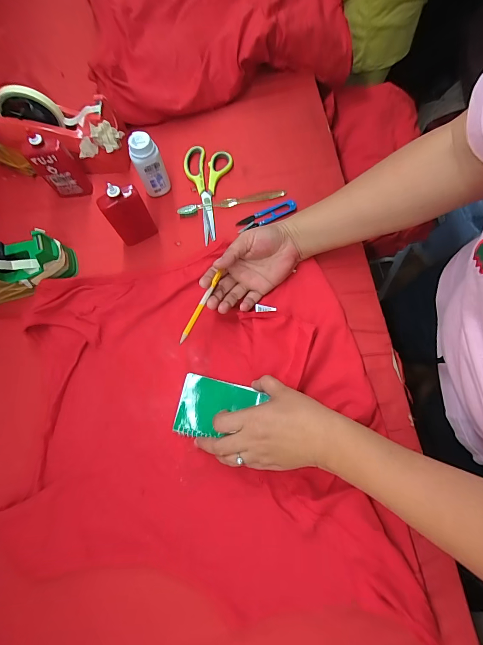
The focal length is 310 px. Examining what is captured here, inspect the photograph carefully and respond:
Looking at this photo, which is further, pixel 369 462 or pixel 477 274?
pixel 369 462

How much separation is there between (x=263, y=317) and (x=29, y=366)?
1.149 feet

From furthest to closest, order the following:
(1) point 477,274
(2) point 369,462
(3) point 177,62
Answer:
(3) point 177,62 → (2) point 369,462 → (1) point 477,274

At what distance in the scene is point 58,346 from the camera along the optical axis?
0.463 m

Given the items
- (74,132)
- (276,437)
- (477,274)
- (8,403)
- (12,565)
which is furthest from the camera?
(74,132)

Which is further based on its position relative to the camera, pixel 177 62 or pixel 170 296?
pixel 177 62

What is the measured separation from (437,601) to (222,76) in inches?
31.88

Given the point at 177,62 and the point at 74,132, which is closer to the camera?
the point at 74,132

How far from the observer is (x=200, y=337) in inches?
18.29

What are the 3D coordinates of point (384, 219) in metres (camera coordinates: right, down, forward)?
(0.180, -0.129, 0.392)

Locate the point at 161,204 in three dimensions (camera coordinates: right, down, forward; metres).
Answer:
(-0.136, -0.199, 0.529)

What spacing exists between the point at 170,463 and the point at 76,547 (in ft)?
0.487

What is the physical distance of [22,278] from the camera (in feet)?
1.502

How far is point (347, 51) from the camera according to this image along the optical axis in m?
0.607

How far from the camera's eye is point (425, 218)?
386 millimetres

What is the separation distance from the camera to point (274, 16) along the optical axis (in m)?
0.537

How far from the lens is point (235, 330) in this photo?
0.462 meters

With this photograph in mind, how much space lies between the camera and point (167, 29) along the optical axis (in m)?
0.565

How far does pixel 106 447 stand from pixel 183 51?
67.9 centimetres

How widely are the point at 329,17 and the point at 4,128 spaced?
58.7cm

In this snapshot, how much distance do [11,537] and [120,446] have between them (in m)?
0.162

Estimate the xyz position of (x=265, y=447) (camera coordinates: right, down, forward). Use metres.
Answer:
(0.027, 0.141, 0.352)

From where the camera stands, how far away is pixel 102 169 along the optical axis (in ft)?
1.767
